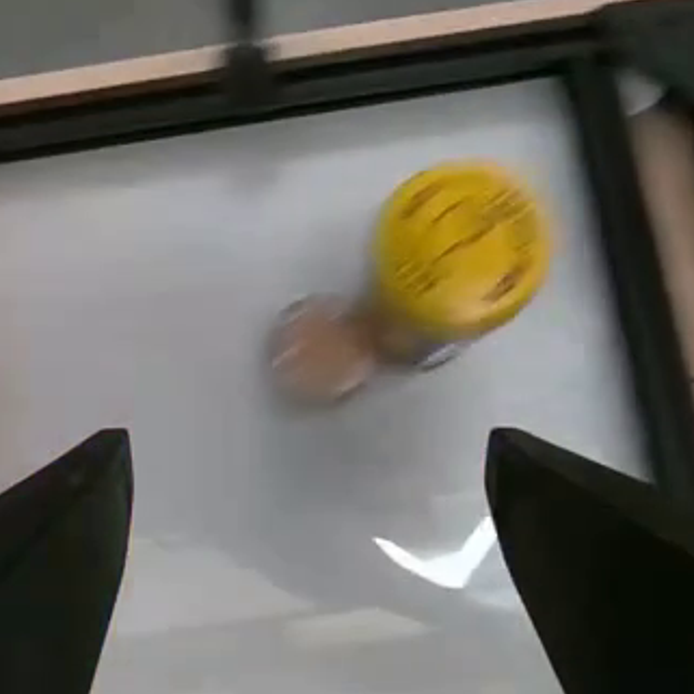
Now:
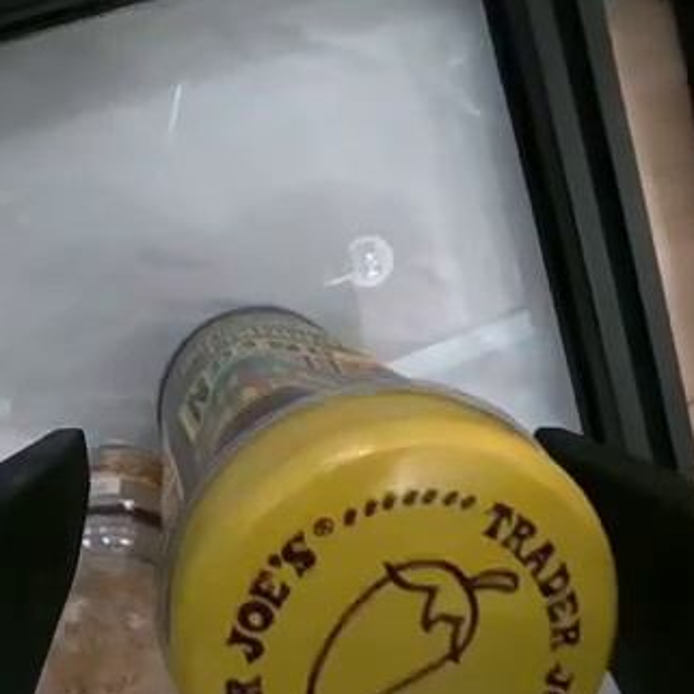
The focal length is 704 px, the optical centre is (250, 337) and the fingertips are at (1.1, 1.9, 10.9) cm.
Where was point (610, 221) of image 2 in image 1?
[646, 249]
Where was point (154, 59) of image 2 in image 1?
[393, 127]
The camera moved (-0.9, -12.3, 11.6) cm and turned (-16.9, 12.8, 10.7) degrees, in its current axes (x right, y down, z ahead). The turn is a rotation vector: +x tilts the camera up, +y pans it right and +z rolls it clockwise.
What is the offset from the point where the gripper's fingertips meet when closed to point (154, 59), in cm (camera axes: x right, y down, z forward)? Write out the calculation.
In image 1: (393, 127)
Lens distortion: small
Corrected for the turn = (393, 127) rotated by (16.9, -12.8, -10.7) degrees = (175, -135)
Shift in y = -135 - 59 = -194 px
Pixels from centre = -135 - 337 = -472 px
Depth = (focal length * move down - pixels from centre * move ahead) / shift = (704 * (-12.3) - (-472) * 11.6) / (-194) = (-8659.2 - (-5475.2)) / (-194) = -3184 / (-194) = 16.4 cm
Right of the camera = (x - centre x) * depth / focal length = (154 - 250) * 16.4 / 704 = -2.2 cm
Down from the camera = (y - centre y) * depth / focal length = (59 - 337) * 16.4 / 704 = -6.5 cm
From the fingertips = (right, down, depth) - fingertips = (-2.2, -6.5, 16.4) - (1.1, 1.9, 10.9) = (-3.3, -8.4, 5.5) cm
Between the fingers? no
